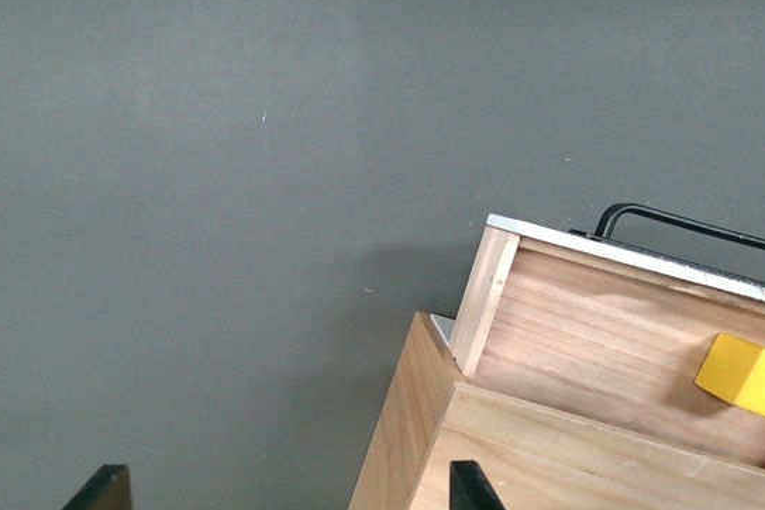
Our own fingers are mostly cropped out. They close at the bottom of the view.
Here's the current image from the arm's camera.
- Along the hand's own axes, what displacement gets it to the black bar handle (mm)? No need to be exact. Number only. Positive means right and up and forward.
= +224, +96, +258
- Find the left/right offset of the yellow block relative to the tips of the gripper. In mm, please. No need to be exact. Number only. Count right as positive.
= +321
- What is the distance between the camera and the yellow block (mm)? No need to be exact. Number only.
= 409
